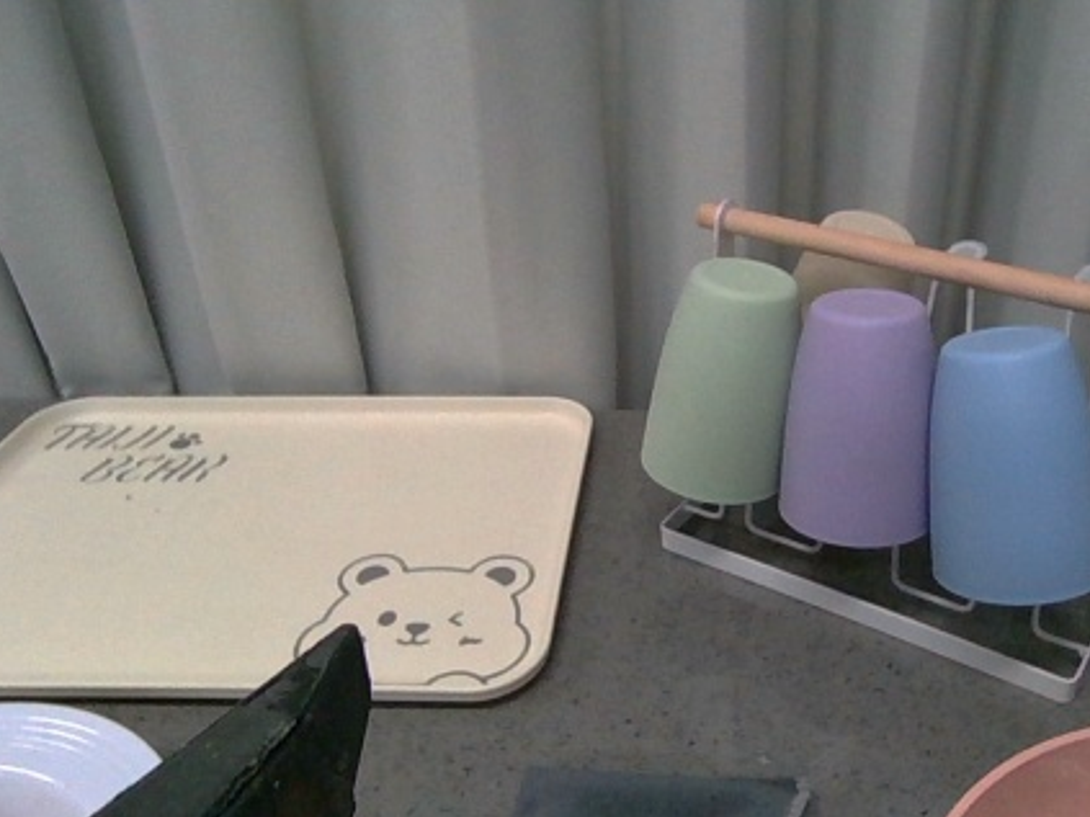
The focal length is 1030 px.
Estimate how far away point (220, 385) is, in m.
0.729
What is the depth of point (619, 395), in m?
0.747
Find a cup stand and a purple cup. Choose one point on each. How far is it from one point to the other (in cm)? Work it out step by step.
Cup stand: pixel (1039, 653), depth: about 49.1 cm
Purple cup: pixel (864, 372), depth: about 45.3 cm
Difference across the image: about 16.1 cm
Depth difference = 49.1 - 45.3 = 3.8 cm
Straight-line distance = sqrt(difference across the image^2 + depth difference^2) = sqrt(16.1^2 + 3.8^2) = 16.5 cm
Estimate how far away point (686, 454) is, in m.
0.513
